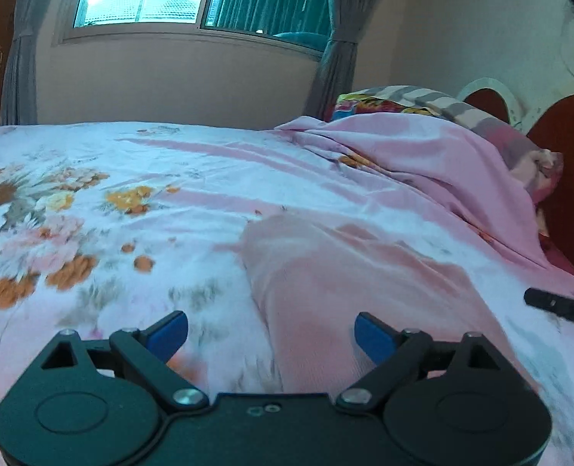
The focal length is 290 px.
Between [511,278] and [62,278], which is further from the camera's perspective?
[511,278]

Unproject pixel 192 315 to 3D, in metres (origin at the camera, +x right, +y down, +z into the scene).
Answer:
(-0.067, 0.059, 0.191)

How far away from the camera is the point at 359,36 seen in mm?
1318

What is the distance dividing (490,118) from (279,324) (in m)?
0.760

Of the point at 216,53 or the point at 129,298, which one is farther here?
the point at 216,53

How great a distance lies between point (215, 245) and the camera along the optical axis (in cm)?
27.4

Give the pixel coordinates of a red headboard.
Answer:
(560, 140)

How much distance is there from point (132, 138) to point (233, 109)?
36.27 inches

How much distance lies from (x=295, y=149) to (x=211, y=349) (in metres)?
0.604

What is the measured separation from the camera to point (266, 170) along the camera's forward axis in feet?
1.643

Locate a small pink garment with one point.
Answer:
[341, 278]

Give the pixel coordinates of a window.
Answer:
[165, 10]

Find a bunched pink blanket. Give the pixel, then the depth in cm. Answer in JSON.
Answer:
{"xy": [434, 156], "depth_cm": 50.9}

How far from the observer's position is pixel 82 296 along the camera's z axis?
0.172m

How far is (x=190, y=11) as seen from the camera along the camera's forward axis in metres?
1.116

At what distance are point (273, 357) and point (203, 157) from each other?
0.419 metres

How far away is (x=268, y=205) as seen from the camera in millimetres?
374

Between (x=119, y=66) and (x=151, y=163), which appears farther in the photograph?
(x=119, y=66)

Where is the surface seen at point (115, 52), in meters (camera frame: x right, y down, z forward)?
(-0.822, -0.911, 1.013)

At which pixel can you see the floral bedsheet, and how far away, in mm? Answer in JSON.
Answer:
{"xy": [88, 201], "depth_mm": 286}

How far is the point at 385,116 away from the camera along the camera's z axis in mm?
617

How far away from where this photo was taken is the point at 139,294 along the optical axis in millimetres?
192
